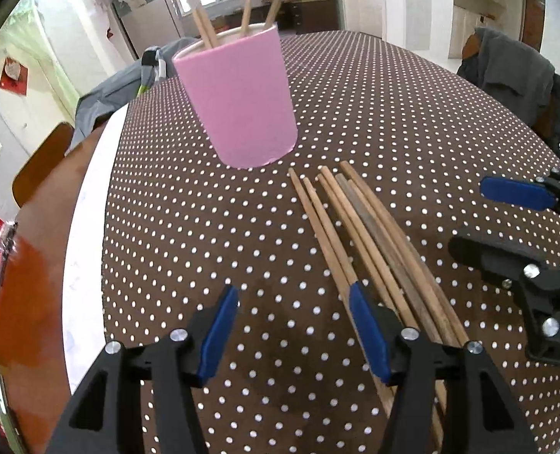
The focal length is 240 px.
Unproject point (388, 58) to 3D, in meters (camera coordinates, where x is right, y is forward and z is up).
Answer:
(0.188, 0.310, 0.304)

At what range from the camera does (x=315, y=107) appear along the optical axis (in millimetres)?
242

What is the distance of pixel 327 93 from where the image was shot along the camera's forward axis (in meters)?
0.257

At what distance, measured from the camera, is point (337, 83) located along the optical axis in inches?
10.65

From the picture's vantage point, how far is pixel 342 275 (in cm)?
13.8

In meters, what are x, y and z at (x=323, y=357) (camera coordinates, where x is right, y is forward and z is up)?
(0.024, 0.117, -0.074)

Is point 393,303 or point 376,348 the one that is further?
point 393,303

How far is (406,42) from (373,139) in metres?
3.146

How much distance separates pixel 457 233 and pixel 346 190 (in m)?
0.092

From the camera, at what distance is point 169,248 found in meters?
0.179

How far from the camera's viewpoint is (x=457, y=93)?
23.0 centimetres

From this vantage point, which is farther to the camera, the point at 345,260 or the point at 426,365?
the point at 345,260

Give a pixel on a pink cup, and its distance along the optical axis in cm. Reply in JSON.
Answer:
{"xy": [241, 99], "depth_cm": 15.2}

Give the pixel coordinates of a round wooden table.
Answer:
(24, 279)

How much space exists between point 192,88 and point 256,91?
0.161ft

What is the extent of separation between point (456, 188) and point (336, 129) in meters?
0.127

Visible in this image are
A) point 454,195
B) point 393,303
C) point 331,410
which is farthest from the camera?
point 454,195

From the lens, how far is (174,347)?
0.222 ft

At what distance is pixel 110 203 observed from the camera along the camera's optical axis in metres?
0.233
